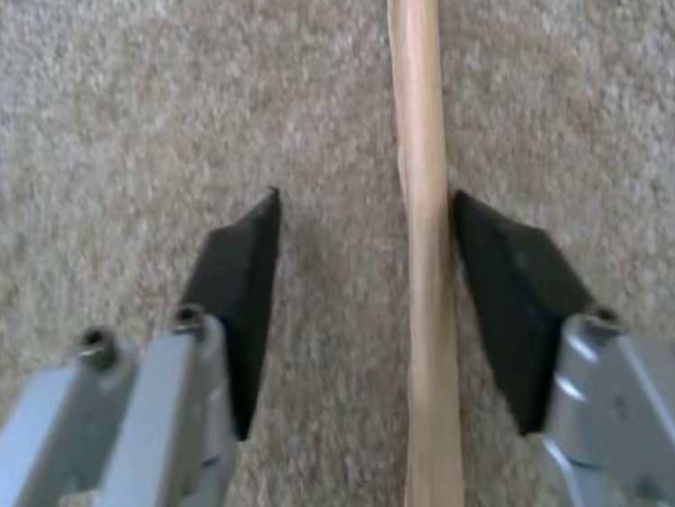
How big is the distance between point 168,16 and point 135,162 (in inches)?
1.58

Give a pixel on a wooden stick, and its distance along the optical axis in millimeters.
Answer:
(423, 203), 125 millimeters

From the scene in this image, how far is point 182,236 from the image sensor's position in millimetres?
133

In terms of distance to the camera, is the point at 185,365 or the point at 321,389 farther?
the point at 321,389

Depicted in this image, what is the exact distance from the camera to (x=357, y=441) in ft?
0.393

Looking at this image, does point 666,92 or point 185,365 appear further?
point 666,92

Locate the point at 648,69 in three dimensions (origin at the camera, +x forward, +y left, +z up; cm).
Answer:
(12.8, -9.3, 4.1)

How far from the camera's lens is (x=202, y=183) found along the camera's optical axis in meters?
0.135

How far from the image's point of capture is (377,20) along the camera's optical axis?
0.140m

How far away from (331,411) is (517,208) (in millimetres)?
69

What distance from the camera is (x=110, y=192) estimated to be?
0.444 ft

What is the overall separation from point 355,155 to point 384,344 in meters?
0.044

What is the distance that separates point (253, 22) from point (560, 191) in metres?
0.104

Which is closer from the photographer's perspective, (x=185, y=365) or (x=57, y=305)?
(x=185, y=365)

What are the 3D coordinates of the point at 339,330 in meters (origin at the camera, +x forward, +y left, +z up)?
(0.125, 0.000, -0.016)

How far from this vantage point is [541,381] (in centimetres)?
8.3

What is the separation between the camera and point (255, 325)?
0.296ft

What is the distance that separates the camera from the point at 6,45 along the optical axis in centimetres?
14.9
